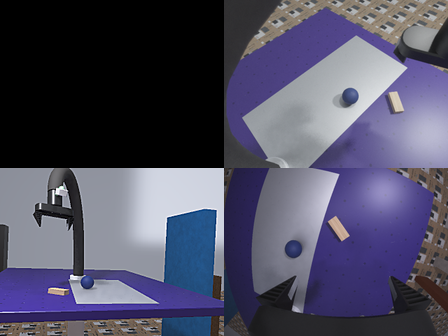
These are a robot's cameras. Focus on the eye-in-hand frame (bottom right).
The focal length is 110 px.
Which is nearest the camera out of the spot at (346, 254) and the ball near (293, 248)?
The ball near (293, 248).
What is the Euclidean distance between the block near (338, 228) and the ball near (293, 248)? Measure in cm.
15 cm.
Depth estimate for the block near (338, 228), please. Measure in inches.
13 in.
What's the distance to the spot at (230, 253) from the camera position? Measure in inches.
16 in.
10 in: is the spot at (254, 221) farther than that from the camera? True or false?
True.
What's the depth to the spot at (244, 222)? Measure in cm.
36 cm.
